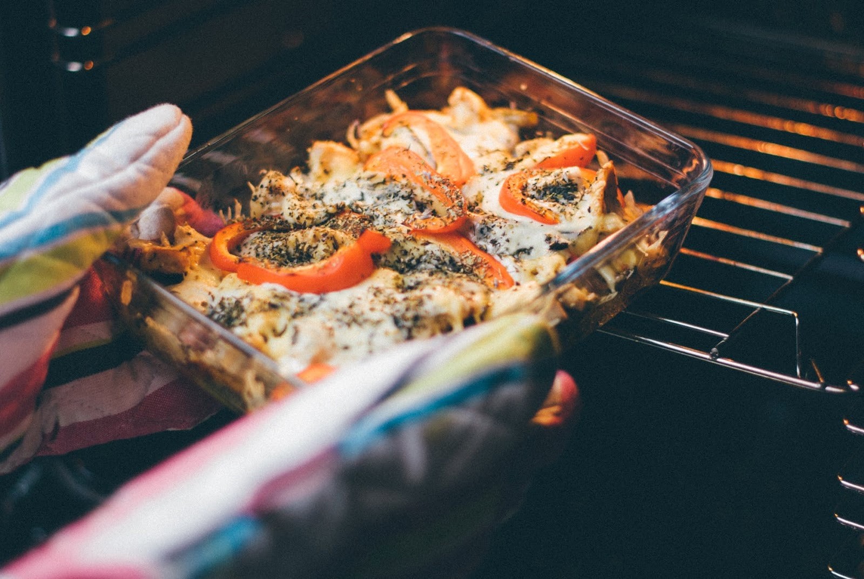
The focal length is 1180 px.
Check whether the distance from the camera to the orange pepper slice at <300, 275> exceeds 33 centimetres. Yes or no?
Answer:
Yes.
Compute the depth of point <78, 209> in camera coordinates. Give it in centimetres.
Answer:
47.6
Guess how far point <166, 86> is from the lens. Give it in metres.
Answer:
0.715
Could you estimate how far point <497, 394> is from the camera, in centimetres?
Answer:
42.9
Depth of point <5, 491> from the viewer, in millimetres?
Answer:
579
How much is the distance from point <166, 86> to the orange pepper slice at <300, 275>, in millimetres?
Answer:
247
